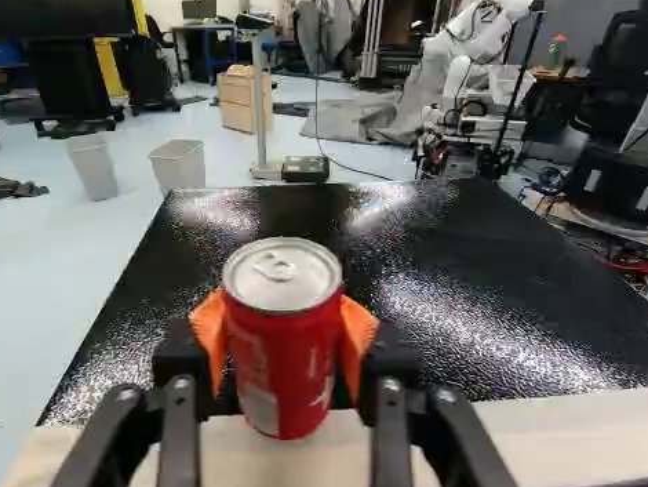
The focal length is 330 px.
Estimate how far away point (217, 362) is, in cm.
15.5
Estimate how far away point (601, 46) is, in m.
1.744
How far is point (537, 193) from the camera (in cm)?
135.0
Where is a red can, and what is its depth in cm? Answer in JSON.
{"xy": [281, 282], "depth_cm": 15.3}
